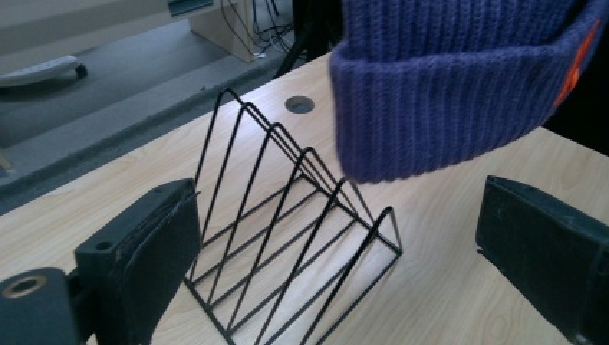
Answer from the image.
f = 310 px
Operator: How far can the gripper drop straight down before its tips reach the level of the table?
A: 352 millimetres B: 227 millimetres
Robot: B: 227 millimetres
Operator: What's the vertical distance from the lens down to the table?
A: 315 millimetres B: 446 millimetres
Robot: A: 315 millimetres
